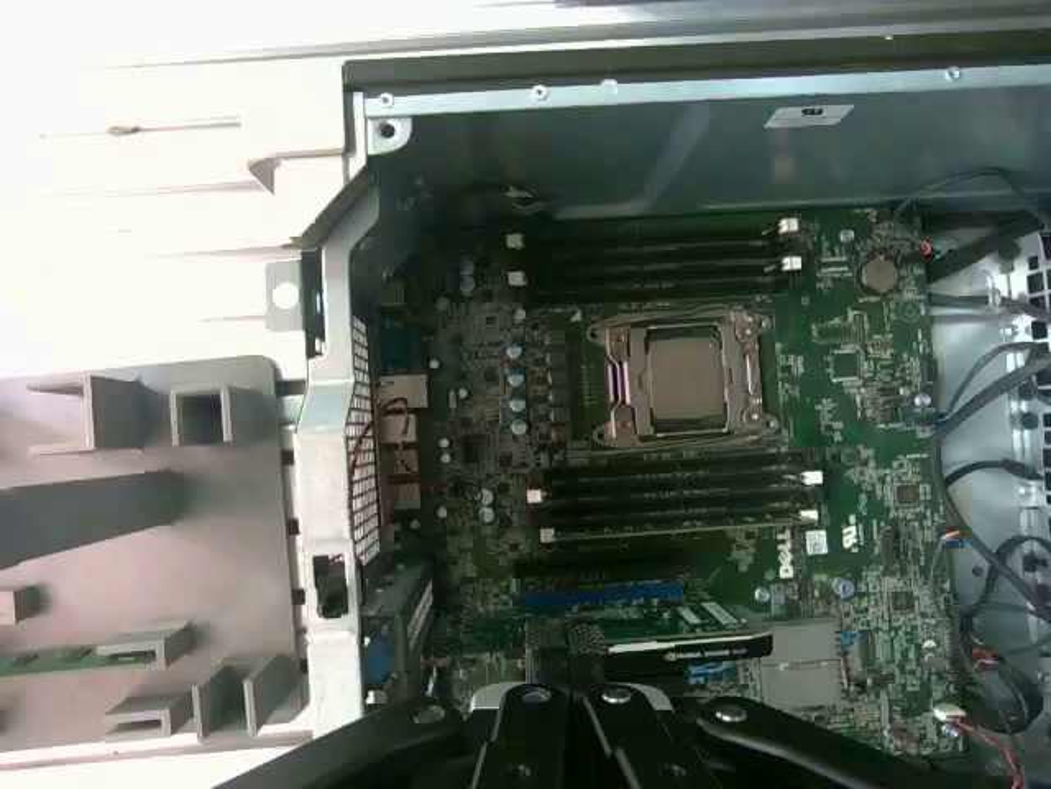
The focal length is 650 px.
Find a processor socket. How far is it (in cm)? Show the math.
Pixel: (683, 377)
Edge pixels: (608, 382), (759, 370)
Apparent size = sqrt((759 - 608)**2 + (382 - 370)**2) = 151 px
Real size ~ 8.3 cm
Distance = focal length * real size / apparent size = 650 * 8.3 / 151 = 35.7 cm
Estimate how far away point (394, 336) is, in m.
0.35
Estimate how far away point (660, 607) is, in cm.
32.4
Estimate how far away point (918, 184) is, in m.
0.34
